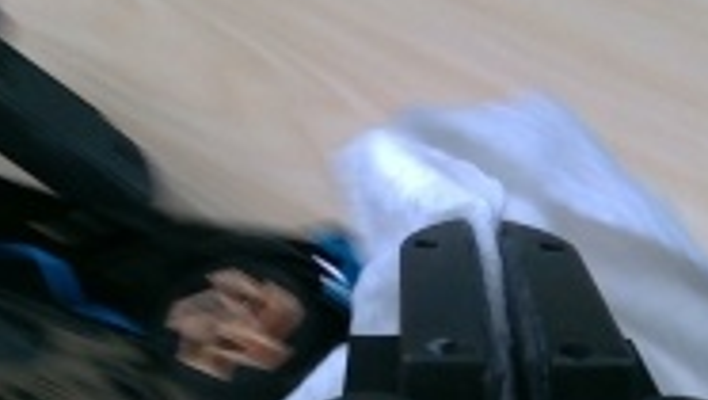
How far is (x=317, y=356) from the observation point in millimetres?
108

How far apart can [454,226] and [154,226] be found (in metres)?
0.058

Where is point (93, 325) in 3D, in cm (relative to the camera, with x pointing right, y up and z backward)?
(-4.0, -2.0, -13.1)

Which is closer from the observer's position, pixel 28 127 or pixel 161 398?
pixel 161 398

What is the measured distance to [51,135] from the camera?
154 mm

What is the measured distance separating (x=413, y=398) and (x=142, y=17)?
0.262 meters

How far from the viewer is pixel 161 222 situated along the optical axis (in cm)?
14.1

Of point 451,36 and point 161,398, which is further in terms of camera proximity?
point 451,36

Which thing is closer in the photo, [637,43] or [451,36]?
[637,43]

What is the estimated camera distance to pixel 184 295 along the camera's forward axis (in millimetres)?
117

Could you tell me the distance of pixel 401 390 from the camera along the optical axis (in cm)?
7.5

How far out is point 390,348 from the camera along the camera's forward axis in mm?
83

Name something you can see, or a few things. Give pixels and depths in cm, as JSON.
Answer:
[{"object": "white wipe", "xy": [656, 287], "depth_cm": 11.1}]

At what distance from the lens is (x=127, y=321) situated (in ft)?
0.390

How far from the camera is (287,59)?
0.894ft

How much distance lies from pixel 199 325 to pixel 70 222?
4.9 centimetres

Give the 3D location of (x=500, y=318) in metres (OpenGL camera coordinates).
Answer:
(0.017, -0.013, -0.093)

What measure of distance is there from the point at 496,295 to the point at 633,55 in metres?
0.167
